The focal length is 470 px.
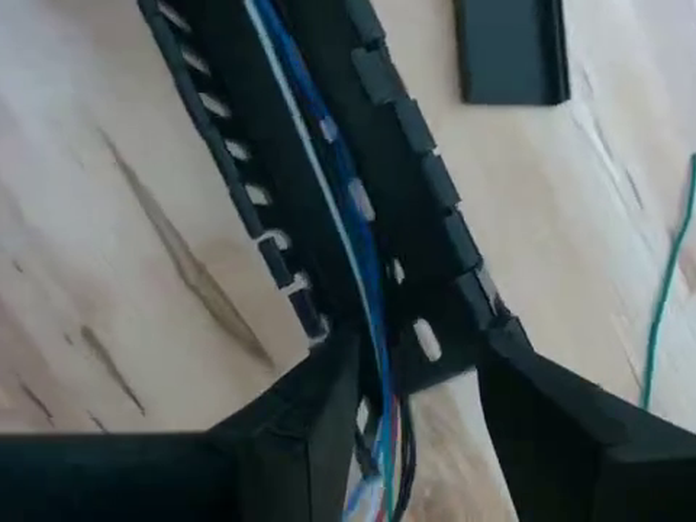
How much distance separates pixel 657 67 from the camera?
231 millimetres

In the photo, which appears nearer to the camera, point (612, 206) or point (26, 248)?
point (26, 248)

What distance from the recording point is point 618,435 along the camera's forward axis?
0.190 ft

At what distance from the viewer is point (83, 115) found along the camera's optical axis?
0.164 m

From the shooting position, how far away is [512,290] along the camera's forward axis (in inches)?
8.09

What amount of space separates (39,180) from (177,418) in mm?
93

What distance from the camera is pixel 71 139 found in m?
0.163

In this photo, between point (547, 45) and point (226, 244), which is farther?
point (547, 45)

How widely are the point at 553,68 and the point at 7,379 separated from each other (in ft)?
0.808

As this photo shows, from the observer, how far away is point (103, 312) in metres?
0.164

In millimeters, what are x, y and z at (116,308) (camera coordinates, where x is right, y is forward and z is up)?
(-79, 165, -16)

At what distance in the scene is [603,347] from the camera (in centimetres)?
21.7

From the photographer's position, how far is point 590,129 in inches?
8.62

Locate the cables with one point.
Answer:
(350, 218)

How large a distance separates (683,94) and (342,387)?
260 mm

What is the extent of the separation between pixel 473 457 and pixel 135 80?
198 millimetres

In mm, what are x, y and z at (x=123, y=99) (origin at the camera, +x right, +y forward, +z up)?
(-78, 168, 56)

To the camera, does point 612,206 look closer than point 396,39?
No
